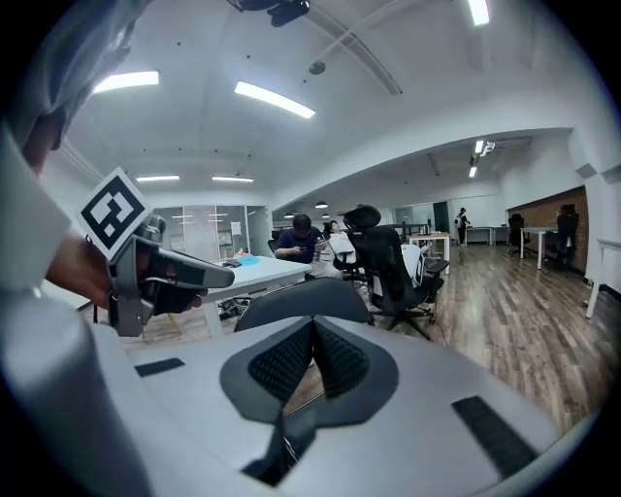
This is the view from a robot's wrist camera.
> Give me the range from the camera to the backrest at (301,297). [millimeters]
It's roughly 425 mm from the lens.
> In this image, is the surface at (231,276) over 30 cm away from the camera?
nope
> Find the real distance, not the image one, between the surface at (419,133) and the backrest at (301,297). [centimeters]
It comes to 303.1 cm.
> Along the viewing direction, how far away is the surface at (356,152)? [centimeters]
I'd say 276.2 cm.
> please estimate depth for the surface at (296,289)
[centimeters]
Depth: 42.8 cm.
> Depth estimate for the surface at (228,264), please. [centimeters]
It's about 98.7 cm away.
